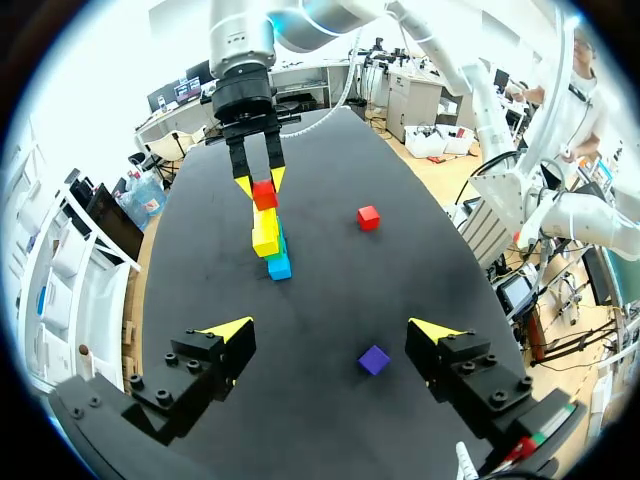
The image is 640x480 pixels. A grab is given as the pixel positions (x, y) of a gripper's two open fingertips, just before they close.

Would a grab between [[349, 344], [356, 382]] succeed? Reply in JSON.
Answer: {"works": false, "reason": "slips"}

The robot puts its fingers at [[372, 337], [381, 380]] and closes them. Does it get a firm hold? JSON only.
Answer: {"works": true}

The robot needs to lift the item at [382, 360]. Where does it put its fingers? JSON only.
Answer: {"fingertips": [[358, 374], [384, 347]]}

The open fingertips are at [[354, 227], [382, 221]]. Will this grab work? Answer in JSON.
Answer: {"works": true}

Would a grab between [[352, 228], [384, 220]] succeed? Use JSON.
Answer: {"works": true}

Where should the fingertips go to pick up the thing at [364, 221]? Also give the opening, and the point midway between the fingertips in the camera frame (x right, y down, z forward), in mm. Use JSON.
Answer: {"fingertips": [[350, 225], [382, 216]], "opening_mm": 66, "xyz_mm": [69, -45, 388]}

